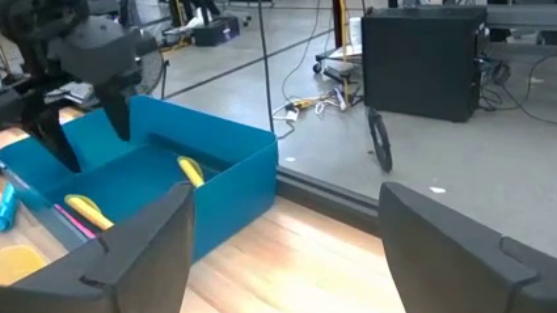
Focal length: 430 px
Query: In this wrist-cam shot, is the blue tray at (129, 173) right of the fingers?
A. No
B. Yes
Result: A.
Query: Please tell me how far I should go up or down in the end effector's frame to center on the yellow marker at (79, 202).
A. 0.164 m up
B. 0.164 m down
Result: B.
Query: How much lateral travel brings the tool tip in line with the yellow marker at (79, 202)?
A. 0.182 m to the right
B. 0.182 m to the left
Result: B.
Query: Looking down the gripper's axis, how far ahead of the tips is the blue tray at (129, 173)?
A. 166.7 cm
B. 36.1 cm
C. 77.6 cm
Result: B.
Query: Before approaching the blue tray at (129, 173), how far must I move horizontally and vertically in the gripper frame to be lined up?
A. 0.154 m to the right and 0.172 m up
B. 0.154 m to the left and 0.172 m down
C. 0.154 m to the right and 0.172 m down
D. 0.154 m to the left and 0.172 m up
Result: B.
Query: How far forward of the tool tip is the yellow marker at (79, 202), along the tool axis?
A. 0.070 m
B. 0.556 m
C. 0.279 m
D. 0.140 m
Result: C.
